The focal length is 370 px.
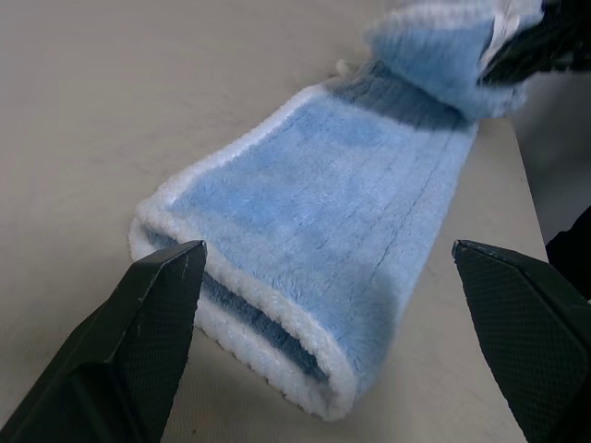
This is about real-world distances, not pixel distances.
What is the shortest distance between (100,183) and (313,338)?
0.359 feet

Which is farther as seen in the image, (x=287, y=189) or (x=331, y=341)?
(x=287, y=189)

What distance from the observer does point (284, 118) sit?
0.203m

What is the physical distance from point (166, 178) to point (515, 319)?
0.137m

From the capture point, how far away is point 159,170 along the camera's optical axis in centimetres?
16.2

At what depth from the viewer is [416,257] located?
0.155 meters

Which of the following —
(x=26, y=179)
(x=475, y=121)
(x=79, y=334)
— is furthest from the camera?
(x=475, y=121)

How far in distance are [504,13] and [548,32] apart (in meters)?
0.031

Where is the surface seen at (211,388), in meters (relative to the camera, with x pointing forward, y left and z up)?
(0.103, 0.024, -0.047)

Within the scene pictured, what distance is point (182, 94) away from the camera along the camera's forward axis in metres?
0.217

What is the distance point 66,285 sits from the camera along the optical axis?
0.383ft

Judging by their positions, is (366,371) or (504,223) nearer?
(366,371)

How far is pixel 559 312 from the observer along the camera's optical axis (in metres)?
0.063

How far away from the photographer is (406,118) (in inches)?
9.68

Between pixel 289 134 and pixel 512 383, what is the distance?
0.152 m

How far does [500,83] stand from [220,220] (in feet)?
0.663

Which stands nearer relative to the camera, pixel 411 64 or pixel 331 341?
pixel 331 341

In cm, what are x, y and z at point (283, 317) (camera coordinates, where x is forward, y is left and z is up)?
(10.7, 0.3, -2.8)

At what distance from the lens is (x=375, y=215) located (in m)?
0.166

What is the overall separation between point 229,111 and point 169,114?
0.035m

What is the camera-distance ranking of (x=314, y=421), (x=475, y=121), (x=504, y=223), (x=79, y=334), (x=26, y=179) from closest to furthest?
(x=79, y=334), (x=314, y=421), (x=26, y=179), (x=504, y=223), (x=475, y=121)

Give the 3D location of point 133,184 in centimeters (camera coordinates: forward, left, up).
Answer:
(15.3, 6.8, 1.6)

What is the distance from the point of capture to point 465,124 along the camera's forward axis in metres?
0.274
